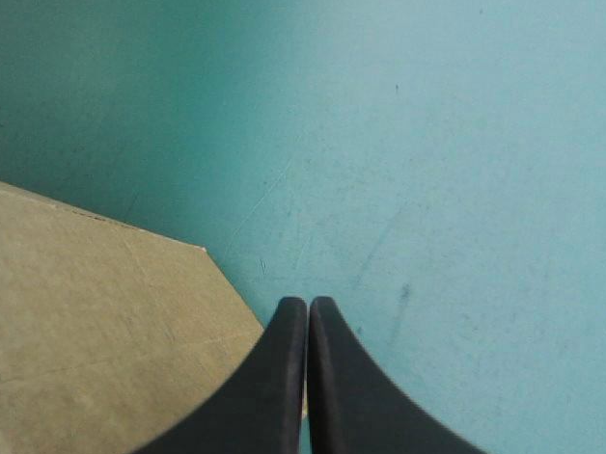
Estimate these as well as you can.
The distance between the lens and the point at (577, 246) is 12 inches.
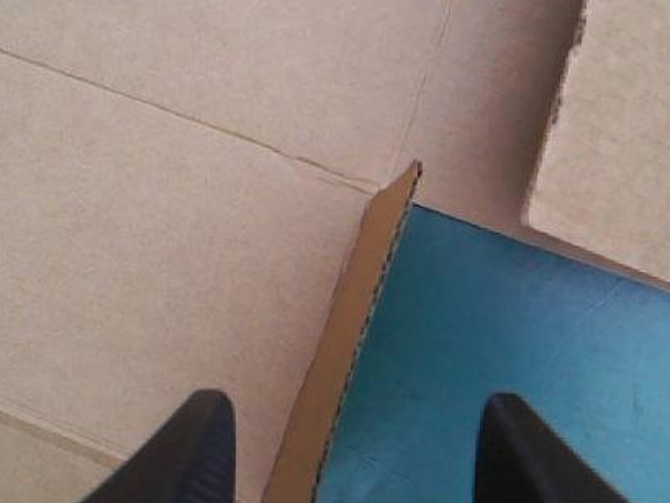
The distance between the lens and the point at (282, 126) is 10 inches.
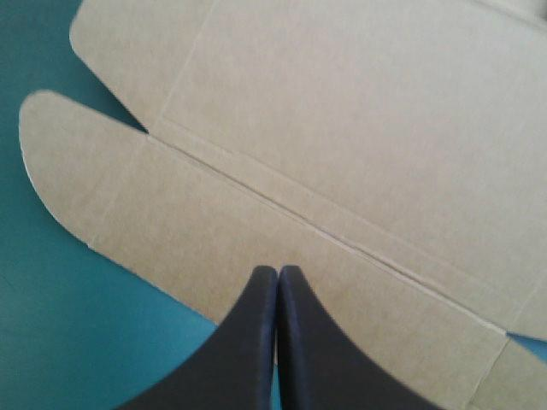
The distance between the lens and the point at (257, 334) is 3 inches.
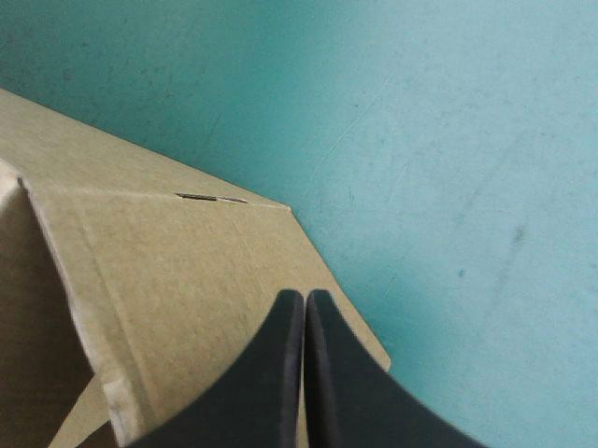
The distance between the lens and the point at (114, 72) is 12 inches.
